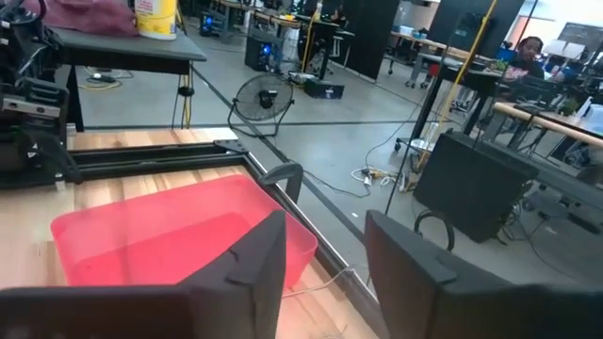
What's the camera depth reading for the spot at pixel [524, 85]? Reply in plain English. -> It's roughly 2.52 m from the lens.
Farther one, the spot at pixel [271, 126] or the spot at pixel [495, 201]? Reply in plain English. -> Looks like the spot at pixel [271, 126].
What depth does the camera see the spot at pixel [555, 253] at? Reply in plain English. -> The spot at pixel [555, 253] sits about 2.25 m away.
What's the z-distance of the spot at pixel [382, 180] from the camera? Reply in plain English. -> I'd estimate 2.68 m.
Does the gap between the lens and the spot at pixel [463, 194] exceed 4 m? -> No.
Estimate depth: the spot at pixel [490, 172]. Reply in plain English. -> About 2.10 m from the camera.
